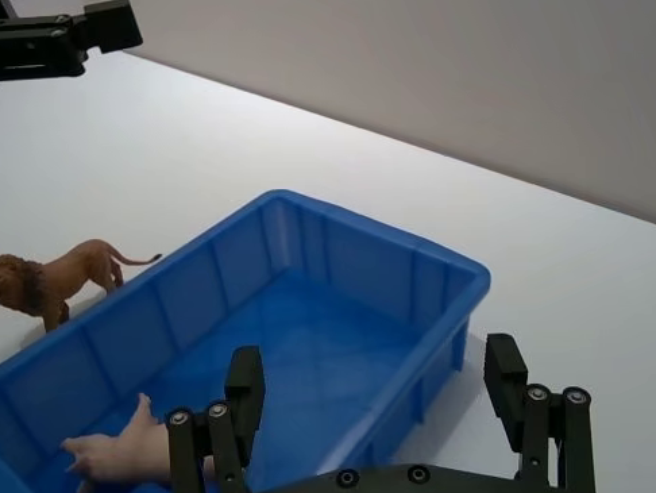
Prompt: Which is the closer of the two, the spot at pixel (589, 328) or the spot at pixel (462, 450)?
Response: spot at pixel (462, 450)

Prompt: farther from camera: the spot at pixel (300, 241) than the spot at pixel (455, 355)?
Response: yes

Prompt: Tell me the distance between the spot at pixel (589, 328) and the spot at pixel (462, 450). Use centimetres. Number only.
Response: 13.7

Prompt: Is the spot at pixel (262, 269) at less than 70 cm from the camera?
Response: yes

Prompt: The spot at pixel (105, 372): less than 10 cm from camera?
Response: no

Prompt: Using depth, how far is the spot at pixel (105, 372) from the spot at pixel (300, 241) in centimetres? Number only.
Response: 15.7

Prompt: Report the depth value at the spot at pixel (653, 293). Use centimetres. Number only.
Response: 38.4

